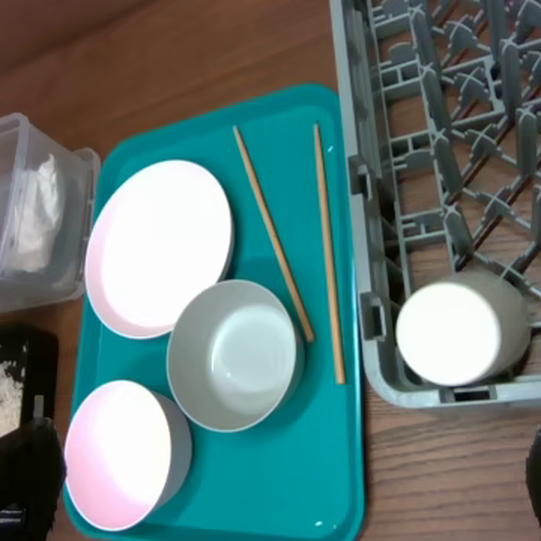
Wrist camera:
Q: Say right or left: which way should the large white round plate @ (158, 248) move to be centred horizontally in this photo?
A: Right.
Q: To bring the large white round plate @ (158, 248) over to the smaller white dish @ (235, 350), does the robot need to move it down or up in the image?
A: Down.
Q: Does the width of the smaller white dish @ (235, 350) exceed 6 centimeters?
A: Yes.
